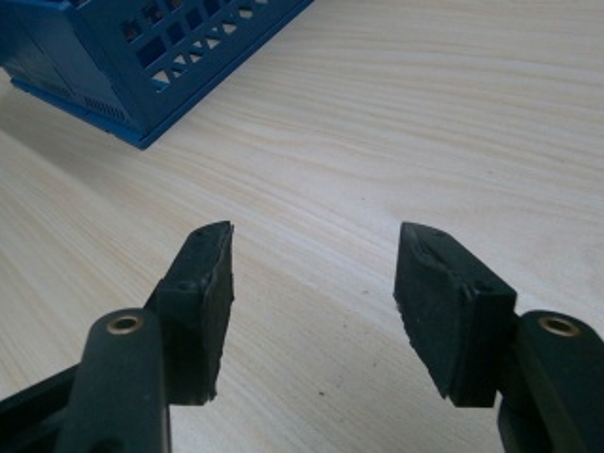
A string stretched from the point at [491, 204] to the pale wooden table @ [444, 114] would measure 6.7 cm.
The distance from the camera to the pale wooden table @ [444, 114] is 22.7 cm.
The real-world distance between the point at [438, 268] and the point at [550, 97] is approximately 18.7 cm.
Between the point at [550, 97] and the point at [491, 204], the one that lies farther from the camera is the point at [550, 97].
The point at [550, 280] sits 15.9 cm from the camera.
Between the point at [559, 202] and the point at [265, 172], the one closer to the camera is the point at [559, 202].
